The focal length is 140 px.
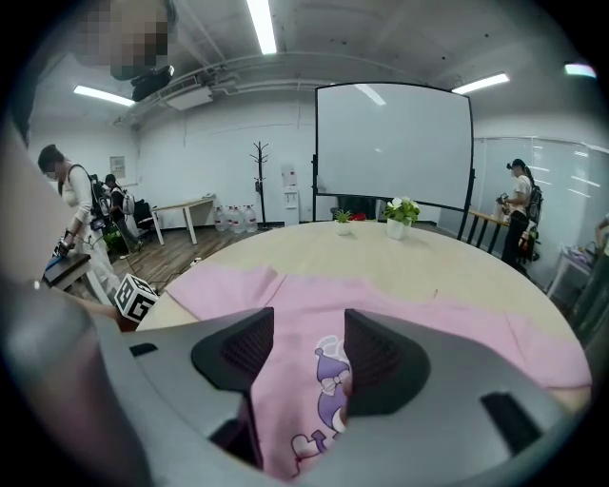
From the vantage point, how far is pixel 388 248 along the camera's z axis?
406 millimetres

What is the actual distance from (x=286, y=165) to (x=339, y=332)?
3.009 metres

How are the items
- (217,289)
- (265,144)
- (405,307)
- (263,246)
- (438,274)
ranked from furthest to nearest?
(265,144) > (263,246) > (438,274) > (217,289) > (405,307)

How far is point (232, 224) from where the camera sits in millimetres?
2779

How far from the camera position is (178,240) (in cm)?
237.6

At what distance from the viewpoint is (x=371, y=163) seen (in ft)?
2.983

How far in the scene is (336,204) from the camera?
3.110 meters

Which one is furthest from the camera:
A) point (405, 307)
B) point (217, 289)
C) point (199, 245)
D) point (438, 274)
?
point (199, 245)

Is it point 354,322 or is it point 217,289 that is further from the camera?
point 217,289

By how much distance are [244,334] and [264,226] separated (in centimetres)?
311.8

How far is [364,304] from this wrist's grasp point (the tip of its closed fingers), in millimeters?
150

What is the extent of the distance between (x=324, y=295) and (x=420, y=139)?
1.172 metres

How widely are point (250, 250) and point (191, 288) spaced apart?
0.191 metres

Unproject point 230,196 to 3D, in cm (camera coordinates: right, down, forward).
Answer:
(-170.2, -95.8, 277.0)

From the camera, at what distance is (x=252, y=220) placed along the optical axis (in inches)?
111.31

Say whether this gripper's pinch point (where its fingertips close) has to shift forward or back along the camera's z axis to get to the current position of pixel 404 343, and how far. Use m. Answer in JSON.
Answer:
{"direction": "back", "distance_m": 0.060}

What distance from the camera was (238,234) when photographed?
8.761 feet

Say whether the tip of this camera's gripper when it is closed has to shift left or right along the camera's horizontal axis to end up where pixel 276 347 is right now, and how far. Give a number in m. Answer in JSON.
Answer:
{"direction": "left", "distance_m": 0.034}

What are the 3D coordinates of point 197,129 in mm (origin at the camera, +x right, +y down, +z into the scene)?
(-2514, -2484, 2210)

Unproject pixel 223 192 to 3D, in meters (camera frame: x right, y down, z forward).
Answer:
(-1.880, -1.047, 2.732)

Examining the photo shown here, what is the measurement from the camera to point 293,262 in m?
0.337

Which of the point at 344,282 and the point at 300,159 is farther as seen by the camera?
the point at 300,159

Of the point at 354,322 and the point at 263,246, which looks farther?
the point at 263,246

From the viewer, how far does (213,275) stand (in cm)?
27.9

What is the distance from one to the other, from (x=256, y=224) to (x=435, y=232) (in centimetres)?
417.9

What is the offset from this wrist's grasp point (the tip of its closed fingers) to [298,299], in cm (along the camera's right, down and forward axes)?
(-1.3, 4.4, 12.1)

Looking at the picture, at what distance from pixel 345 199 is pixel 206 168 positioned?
9.963ft
